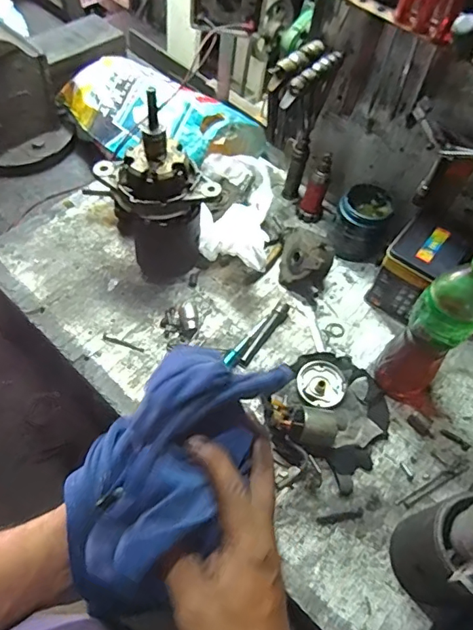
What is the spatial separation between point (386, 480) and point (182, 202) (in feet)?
1.619

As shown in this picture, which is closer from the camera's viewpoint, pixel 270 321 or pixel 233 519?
pixel 233 519

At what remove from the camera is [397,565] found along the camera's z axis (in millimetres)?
596

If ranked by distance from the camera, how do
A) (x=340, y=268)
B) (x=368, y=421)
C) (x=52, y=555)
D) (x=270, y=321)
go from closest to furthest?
(x=52, y=555) → (x=368, y=421) → (x=270, y=321) → (x=340, y=268)

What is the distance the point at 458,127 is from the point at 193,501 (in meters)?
0.664

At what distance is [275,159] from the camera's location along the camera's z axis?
1.031 metres

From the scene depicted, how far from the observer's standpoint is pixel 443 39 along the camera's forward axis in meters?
0.645

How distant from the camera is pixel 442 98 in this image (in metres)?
0.721

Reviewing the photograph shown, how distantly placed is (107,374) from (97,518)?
1.367 feet

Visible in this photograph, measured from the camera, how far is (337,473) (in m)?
0.667

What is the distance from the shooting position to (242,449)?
1.119 feet

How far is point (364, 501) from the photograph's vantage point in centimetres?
66.0

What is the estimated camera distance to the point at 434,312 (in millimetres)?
615

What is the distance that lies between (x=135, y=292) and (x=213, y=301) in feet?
0.440

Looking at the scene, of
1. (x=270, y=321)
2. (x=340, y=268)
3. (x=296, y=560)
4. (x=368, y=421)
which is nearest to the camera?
(x=296, y=560)

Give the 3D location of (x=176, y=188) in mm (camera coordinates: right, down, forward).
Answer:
(-90, -180, 712)

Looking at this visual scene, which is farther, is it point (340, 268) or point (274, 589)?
point (340, 268)

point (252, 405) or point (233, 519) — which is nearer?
point (233, 519)

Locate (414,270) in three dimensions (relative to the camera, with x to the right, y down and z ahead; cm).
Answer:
(26.1, -6.3, 75.1)

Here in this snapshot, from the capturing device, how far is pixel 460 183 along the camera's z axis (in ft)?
2.514

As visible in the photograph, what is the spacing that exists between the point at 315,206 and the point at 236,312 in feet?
0.874

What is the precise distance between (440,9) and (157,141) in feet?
1.224

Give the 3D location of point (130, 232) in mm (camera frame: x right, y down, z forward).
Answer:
(-186, -139, 838)
